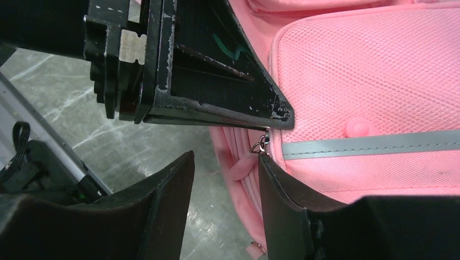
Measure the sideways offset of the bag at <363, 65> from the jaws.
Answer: 3.2 inches right
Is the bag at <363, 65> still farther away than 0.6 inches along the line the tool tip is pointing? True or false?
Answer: true
